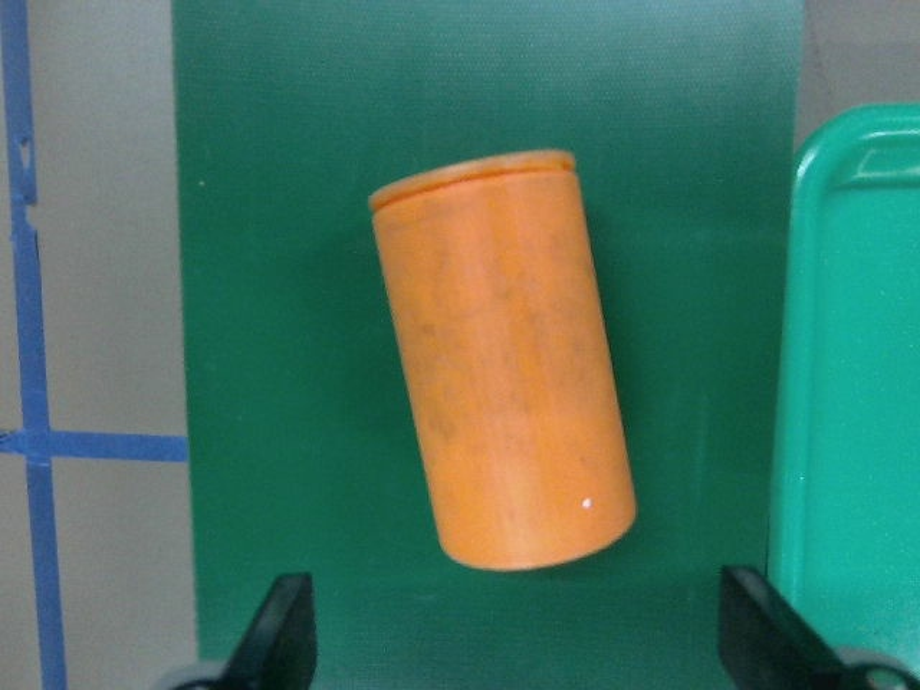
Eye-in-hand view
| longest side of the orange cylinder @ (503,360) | 82 mm |
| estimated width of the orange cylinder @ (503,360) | 44 mm |
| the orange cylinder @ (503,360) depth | 133 mm |
